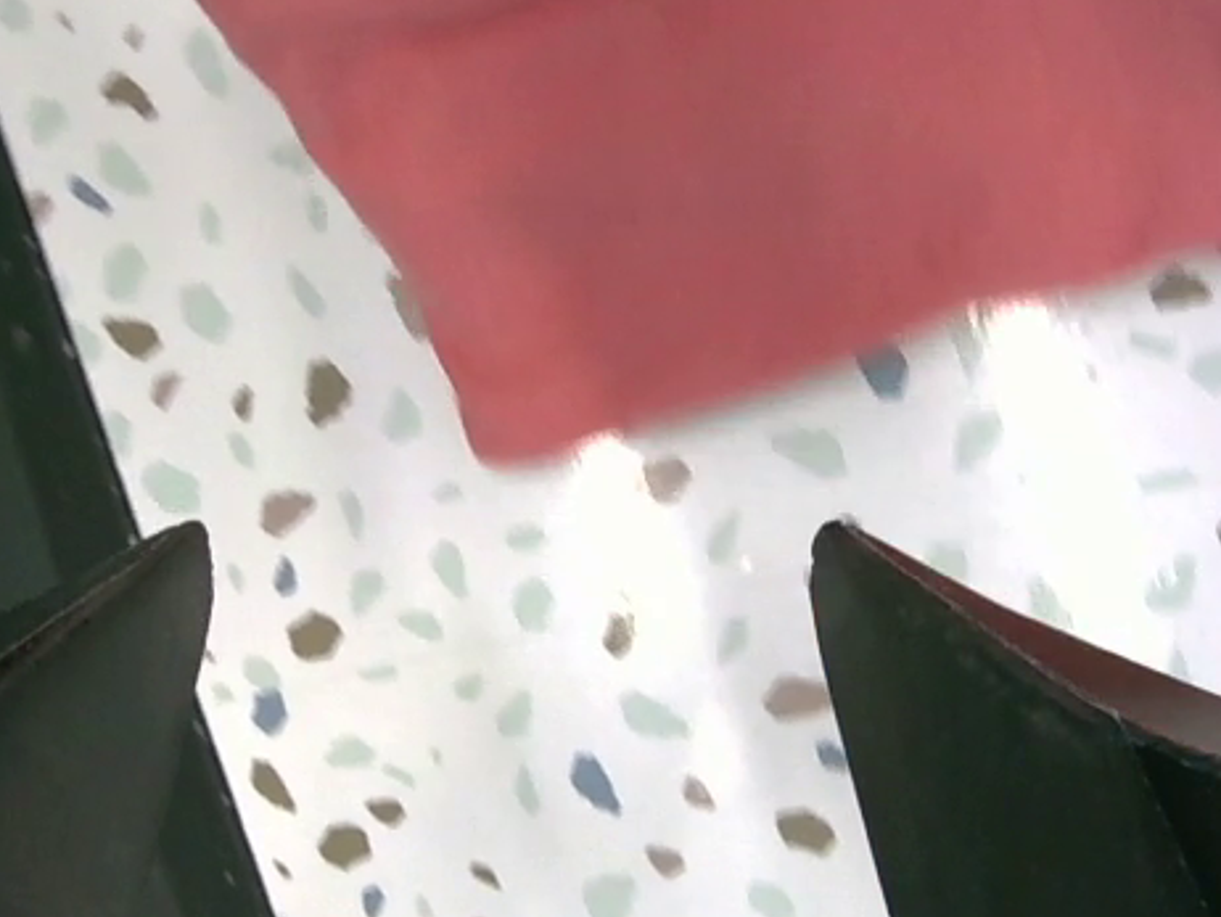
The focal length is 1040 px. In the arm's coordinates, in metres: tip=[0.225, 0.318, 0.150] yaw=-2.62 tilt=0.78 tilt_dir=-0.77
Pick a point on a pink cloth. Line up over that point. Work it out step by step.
Pink cloth: at (717, 77)
Spot straight below the gripper: (641, 429)
Gap right in the picture ≈ 0.019 m
Gap up in the picture ≈ 0.084 m
Picture right, in the arm's axes = (cos(yaw), sin(yaw)) = (cos(-2.62), sin(-2.62)) = (-0.867, -0.498)
Picture up, in the arm's axes = (-sin(yaw), cos(yaw)) = (0.498, -0.867)
Move = gap right × picture right + gap up × picture up = 0.019 × (-0.867, -0.498) + 0.084 × (0.498, -0.867) = (0.025, -0.082) m
Goal = tip + move = (0.225, 0.318) + (0.025, -0.082) = (0.250, 0.236) m
Length of the move = √(0.025² + (-0.082)²) = 0.086 m
Lined up before the move (within 0.02 m)? 0.086 ≥ 0.02, so no
